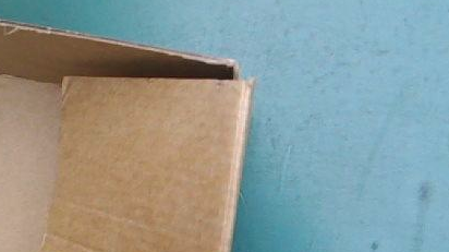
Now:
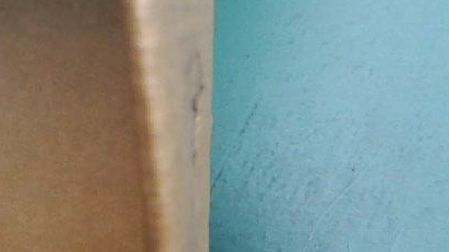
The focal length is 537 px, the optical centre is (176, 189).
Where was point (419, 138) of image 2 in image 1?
[286, 28]
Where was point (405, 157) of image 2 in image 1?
[277, 57]
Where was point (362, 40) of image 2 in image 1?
out of view
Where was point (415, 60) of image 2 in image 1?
out of view
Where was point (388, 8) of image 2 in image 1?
out of view
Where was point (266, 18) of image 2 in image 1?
out of view
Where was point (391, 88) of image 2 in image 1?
out of view
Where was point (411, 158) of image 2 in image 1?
[283, 57]
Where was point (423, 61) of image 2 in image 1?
out of view
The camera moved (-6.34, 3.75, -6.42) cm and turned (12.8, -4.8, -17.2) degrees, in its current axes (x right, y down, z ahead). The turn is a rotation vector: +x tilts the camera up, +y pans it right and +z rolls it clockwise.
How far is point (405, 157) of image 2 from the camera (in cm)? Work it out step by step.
Match in image 1: (277, 57)
Lens distortion: small
Without the rotation = (277, 57) rotated by (-12.8, 4.8, 17.2) degrees = (338, 218)
Shift in x = 338 - 405 = -67 px
Pixels from centre = 338 - 176 = 162 px
Depth = (focal length * move right - pixels from centre * move ahead) / shift = (537 * (-6.34) - 162 * (-6.42)) / (-67) = (-3404.58 - (-1040.04)) / (-67) = -2364.54 / (-67) = 35.3 cm
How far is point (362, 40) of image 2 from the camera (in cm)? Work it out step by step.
Match in image 1: out of view, so can't triangulate
Depth by eye ≈ 38.6 cm
